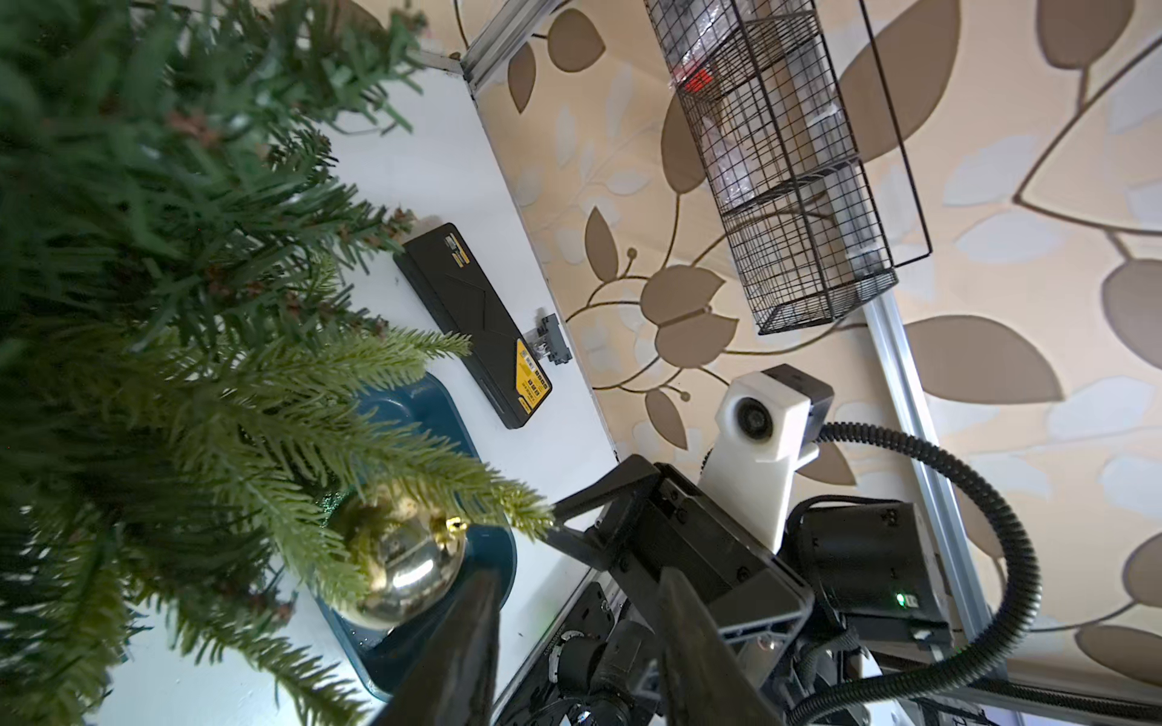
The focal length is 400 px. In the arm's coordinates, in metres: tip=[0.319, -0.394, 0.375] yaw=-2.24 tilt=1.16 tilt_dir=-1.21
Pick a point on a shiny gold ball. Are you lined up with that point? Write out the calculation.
Shiny gold ball: at (402, 565)
Going straight down, the gripper lands at: (390, 582)
Gap right in the picture ≈ 0.003 m
Gap up in the picture ≈ 0.005 m
Picture right, in the arm's axes = (cos(yaw), sin(yaw)) = (cos(-2.24), sin(-2.24)) = (-0.620, -0.784)
Picture up, in the arm's axes = (-sin(yaw), cos(yaw)) = (0.784, -0.620)
Move = gap right × picture right + gap up × picture up = 0.003 × (-0.620, -0.784) + 0.005 × (0.784, -0.620) = (0.002, -0.005) m
Target = tip + move = (0.319, -0.394) + (0.002, -0.005) = (0.321, -0.399) m
Length of the move = √(0.002² + (-0.005)²) = 0.005 m
Lined up (within 0.02 m)? 0.005 < 0.02, so yes
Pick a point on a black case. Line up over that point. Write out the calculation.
Black case: at (477, 320)
Going straight down, the gripper lands at: (390, 582)
Gap right in the picture ≈ 0.169 m
Gap up in the picture ≈ 0.264 m
Picture right, in the arm's axes = (cos(yaw), sin(yaw)) = (cos(-2.24), sin(-2.24)) = (-0.620, -0.784)
Picture up, in the arm's axes = (-sin(yaw), cos(yaw)) = (0.784, -0.620)
Move = gap right × picture right + gap up × picture up = 0.169 × (-0.620, -0.784) + 0.264 × (0.784, -0.620) = (0.102, -0.296) m
Target = tip + move = (0.319, -0.394) + (0.102, -0.296) = (0.421, -0.690) m
Length of the move = √(0.102² + (-0.296)²) = 0.313 m
Lined up before the move (within 0.02 m)? 0.313 ≥ 0.02, so no
